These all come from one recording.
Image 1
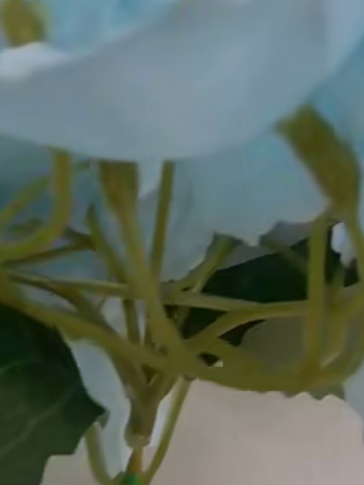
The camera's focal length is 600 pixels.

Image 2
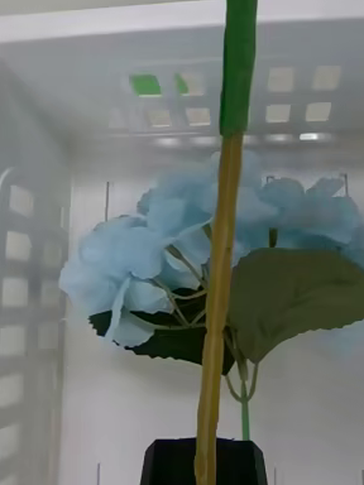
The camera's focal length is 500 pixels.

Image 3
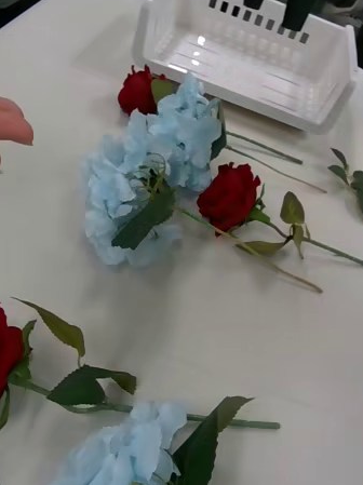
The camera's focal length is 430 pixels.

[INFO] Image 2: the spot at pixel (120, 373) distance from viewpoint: 0.319 metres
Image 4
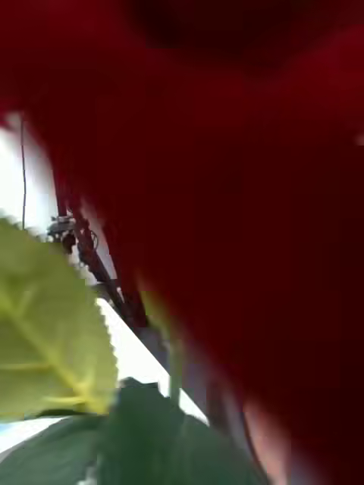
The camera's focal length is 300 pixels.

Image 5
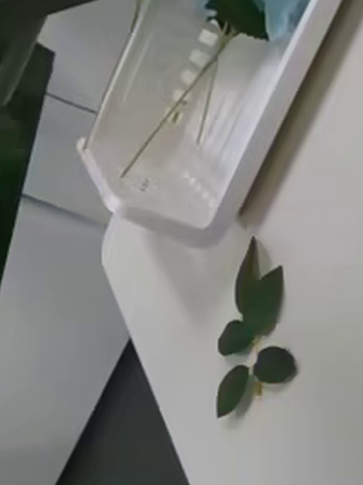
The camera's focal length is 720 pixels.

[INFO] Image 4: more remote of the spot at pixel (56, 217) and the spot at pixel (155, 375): the spot at pixel (56, 217)
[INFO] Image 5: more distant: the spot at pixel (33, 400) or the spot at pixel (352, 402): the spot at pixel (33, 400)
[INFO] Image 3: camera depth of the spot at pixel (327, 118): 0.696 metres
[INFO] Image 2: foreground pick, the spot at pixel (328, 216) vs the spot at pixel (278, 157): the spot at pixel (328, 216)
